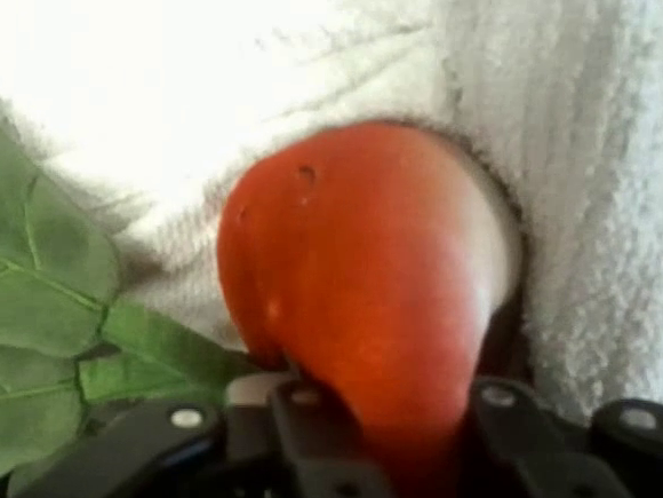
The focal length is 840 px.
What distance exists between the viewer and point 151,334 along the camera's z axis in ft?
0.57

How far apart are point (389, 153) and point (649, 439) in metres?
0.06

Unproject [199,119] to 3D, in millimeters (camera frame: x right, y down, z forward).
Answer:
(-30, -29, 185)

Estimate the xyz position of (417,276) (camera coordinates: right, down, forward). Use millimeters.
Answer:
(12, 4, 129)

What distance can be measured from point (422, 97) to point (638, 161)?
0.04 metres

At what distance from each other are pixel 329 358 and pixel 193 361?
55mm

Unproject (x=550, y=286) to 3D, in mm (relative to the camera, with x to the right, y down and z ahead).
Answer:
(36, 6, 147)

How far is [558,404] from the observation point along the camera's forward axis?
149mm

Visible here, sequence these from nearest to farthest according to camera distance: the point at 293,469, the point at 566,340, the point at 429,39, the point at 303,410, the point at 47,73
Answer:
the point at 293,469
the point at 303,410
the point at 566,340
the point at 429,39
the point at 47,73

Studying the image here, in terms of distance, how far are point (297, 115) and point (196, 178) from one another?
0.03 m

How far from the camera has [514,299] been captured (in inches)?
5.92

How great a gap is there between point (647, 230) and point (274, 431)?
67 mm

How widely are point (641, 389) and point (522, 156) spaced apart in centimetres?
4.3

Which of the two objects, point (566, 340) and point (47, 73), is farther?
point (47, 73)

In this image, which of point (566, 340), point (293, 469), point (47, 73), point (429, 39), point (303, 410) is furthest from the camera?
point (47, 73)

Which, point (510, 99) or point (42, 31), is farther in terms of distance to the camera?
point (42, 31)

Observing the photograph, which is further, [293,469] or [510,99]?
[510,99]

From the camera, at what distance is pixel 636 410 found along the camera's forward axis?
129 mm

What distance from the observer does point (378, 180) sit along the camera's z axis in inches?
5.53

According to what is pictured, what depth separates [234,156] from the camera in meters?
0.18

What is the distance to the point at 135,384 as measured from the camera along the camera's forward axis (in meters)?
0.18

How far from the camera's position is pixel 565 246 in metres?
0.14

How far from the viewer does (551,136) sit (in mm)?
146
